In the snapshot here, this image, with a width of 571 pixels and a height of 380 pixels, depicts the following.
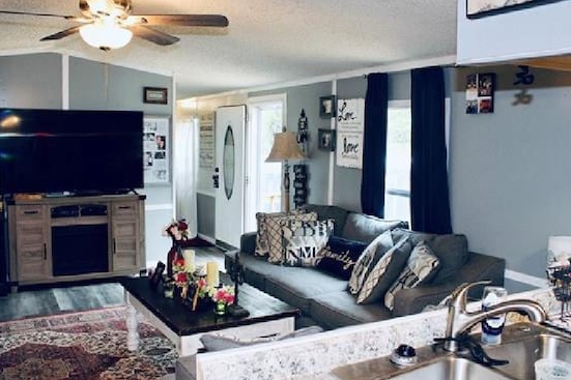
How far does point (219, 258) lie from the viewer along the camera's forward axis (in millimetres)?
7355

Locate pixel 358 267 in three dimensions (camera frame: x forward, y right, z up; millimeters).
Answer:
(4241, 550, -590)

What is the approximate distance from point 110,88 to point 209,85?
60.7 inches

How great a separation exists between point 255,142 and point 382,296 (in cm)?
384

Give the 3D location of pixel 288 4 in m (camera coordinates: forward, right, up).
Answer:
(3.42, 0.02, 1.14)

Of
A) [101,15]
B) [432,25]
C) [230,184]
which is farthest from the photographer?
[230,184]

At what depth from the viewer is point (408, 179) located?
494 centimetres

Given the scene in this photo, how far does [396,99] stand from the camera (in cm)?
490

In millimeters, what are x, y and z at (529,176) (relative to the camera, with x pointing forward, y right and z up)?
(3694, 1599, 89)

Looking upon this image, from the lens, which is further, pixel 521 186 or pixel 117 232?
pixel 117 232

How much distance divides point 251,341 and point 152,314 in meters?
1.46

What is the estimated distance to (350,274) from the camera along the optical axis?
4534 mm

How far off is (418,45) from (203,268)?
2.22 meters

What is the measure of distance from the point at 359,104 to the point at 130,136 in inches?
101

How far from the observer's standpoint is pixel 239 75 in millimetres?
6372

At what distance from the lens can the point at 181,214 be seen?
879cm

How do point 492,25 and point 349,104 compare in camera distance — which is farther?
point 349,104

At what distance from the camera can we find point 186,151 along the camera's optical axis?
8658 millimetres

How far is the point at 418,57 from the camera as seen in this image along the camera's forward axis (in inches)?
176

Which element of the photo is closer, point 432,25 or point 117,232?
point 432,25

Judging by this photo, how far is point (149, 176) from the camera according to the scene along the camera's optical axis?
6705 mm

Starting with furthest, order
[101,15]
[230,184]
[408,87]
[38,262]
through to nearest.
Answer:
[230,184] → [38,262] → [408,87] → [101,15]

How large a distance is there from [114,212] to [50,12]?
245cm
